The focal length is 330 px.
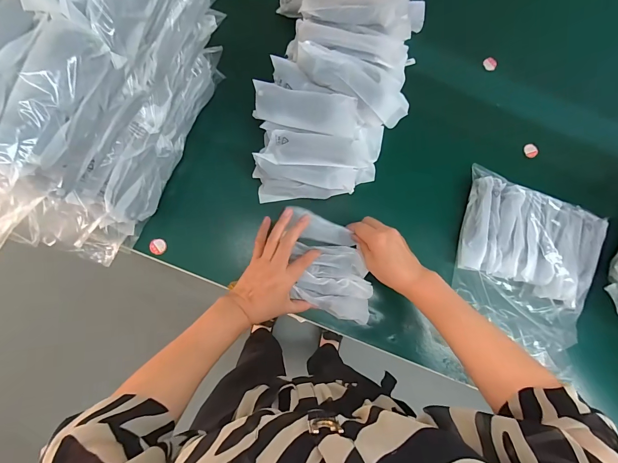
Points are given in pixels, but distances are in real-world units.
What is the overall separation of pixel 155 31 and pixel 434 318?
17.06 inches

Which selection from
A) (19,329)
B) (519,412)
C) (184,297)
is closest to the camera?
(519,412)

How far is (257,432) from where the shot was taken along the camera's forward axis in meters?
0.249

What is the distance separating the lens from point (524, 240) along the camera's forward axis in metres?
0.515

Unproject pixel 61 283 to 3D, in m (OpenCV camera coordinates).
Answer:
(-1.158, 0.244, 1.534)

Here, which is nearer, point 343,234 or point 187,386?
point 187,386

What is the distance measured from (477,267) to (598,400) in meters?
0.479

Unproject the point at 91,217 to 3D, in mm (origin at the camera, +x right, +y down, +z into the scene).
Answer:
(-268, -17, 403)

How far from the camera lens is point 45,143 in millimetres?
245

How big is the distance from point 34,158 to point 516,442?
448mm

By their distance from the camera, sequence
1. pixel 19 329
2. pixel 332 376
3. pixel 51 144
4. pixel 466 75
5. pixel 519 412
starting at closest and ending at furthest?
pixel 51 144
pixel 519 412
pixel 466 75
pixel 332 376
pixel 19 329

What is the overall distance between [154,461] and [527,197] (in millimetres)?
597

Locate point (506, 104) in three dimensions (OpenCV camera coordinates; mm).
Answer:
(344, -223, 571)

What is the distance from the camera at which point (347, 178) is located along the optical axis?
48.5cm

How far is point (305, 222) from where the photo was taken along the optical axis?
0.466 metres

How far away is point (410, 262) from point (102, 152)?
1.256 ft

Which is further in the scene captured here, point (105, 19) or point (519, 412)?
point (519, 412)

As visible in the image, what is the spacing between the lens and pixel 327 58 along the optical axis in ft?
1.415

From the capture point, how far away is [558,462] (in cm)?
25.4

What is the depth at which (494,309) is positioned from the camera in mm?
530

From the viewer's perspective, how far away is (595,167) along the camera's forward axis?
0.604 m

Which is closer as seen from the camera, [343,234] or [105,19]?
[105,19]

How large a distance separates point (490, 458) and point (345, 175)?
1.189 feet
